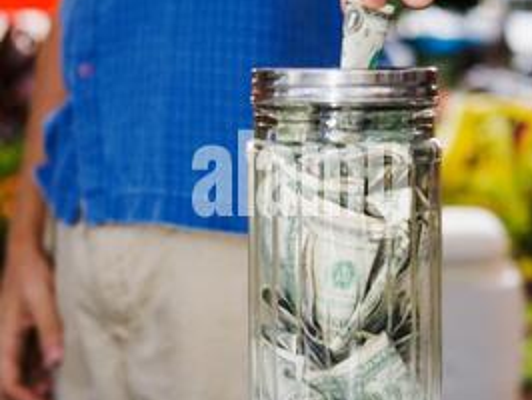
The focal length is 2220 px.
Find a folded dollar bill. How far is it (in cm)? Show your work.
Position in the image: (365, 33)
Edges: (359, 67), (369, 9)
Size in the image = √((369 - 359)² + (67 - 9)²) = 59 px
True size ≈ 3.2 cm
Distance from the camera = focal length × true size / size in the image = 2220 × 3.2 / 59 = 120.4 cm
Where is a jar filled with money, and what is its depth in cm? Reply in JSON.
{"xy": [347, 305], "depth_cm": 115.6}
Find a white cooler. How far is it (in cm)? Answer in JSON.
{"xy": [481, 323], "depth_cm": 291.1}
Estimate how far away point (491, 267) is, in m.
3.061
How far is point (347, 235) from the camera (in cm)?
115.4
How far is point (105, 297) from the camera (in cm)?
173.3
